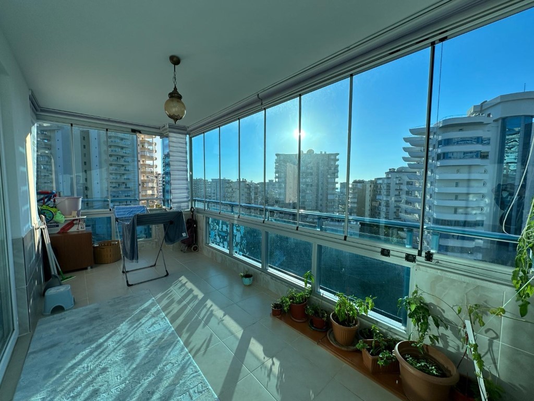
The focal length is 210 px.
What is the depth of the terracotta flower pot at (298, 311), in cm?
265.8
